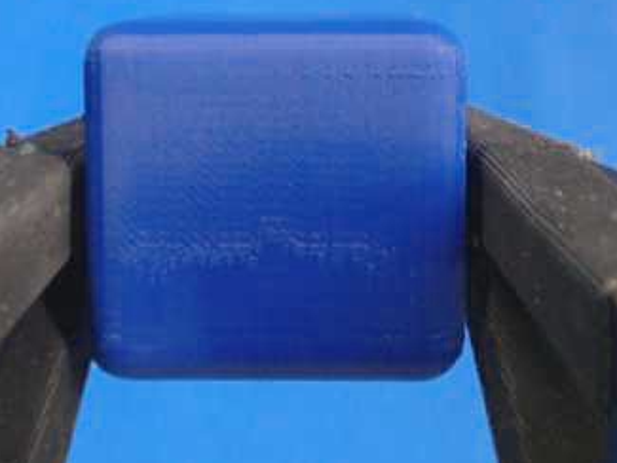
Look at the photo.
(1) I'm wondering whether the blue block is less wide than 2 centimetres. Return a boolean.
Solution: false
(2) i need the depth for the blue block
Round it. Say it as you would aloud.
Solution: twelve centimetres
